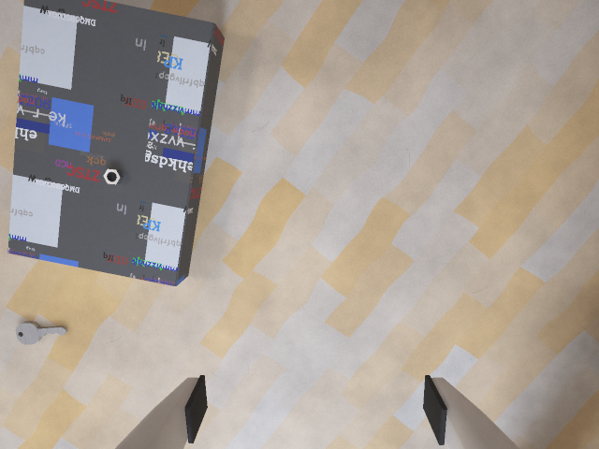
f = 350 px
Prompt: Where is the book @ x=104, y=120 left-right relative to the gripper fingers, and how far?
[a] left 14 cm [b] right 14 cm
Response: [a] left 14 cm

Prompt: fingertips to the key @ x=36, y=332, forward component along the approach axis only?
[a] 14 cm [b] 9 cm
Response: [a] 14 cm

Prompt: my fingertips and the nut @ x=110, y=180: how far apart?
[a] 104 cm [b] 59 cm [c] 19 cm [d] 34 cm
Response: [c] 19 cm

Prompt: Do I correct left or right to get aligned with the key @ x=36, y=332?
[a] right [b] left
Response: [b] left

Prompt: How far should the hand move laterally to line up with the point at x=63, y=191?
[a] right 17 cm [b] left 17 cm
Response: [b] left 17 cm

Prompt: You're looking through the wrist camera. How would you move to aim straight at the point at x=62, y=59?
[a] right 16 cm; up 14 cm [b] left 16 cm; up 14 cm [c] left 16 cm; down 14 cm [d] right 16 cm; down 14 cm
Response: [b] left 16 cm; up 14 cm

Prompt: The book @ x=104, y=120 is how far from the camera?
[a] 43 cm [b] 12 cm [c] 81 cm [d] 23 cm
Response: [d] 23 cm

Prompt: For the gripper to line up with the book @ x=104, y=120, what vertical move in the gripper's own frame is needed?
[a] down 10 cm [b] up 10 cm
Response: [b] up 10 cm

